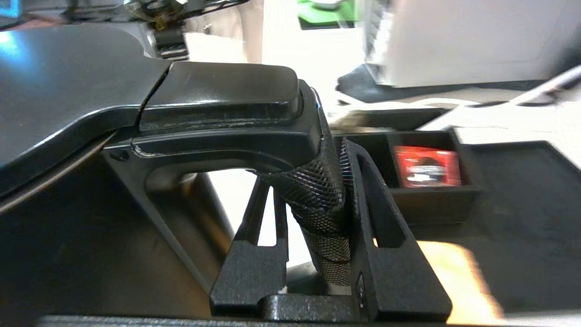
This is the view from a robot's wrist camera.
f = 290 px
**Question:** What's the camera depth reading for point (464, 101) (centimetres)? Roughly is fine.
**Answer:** 52

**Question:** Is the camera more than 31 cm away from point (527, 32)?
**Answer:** yes

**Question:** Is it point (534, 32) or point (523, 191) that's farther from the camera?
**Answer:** point (534, 32)

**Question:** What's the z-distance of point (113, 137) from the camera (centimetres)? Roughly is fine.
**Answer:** 8

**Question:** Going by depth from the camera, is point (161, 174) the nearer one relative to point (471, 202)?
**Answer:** yes

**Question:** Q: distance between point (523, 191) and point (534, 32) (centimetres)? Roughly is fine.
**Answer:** 31

